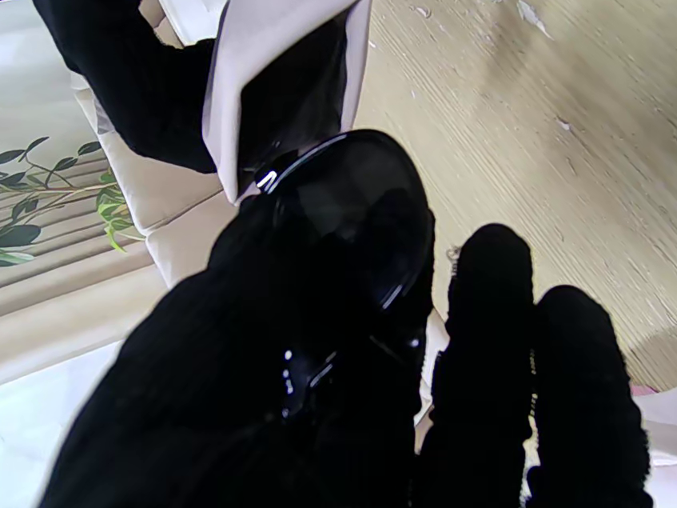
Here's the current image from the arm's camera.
How much further from the camera does the point at (x=621, y=306) appear to be than the point at (x=593, y=80) (centimetres)? Roughly is fine. Format: JSON
Answer: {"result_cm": 5}
How much further from the camera does the point at (x=118, y=317) appear to be than the point at (x=606, y=139) (centimetres)? Roughly is fine. Format: JSON
Answer: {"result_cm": 26}
How much further from the camera does the point at (x=614, y=293) appear to be than the point at (x=643, y=35) (centimetres)? Roughly is fine. Format: JSON
Answer: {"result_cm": 9}
how far away is the pouch located at (x=284, y=68) from the camera in this shot
(in centimetres) Roughly is fine. Format: JSON
Answer: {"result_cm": 14}
Any idea how far the point at (x=606, y=139) is from the pouch located at (x=284, y=68) (centimetres)? Roughly is fine. Format: JSON
Answer: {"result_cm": 22}
